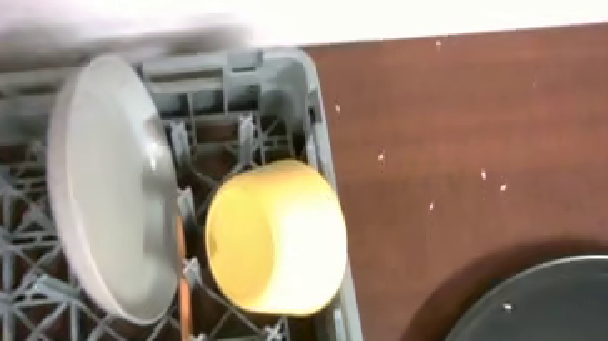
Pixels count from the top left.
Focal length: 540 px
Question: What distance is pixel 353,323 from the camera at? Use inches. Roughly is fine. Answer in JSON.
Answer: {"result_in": 14}

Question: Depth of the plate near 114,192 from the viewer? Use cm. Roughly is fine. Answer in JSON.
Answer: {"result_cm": 39}

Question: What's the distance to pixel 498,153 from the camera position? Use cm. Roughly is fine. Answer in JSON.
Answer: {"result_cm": 54}

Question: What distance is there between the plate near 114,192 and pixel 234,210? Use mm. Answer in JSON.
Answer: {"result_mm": 91}

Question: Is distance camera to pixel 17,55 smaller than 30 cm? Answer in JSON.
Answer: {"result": false}

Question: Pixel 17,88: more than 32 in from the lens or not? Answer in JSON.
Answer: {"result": false}

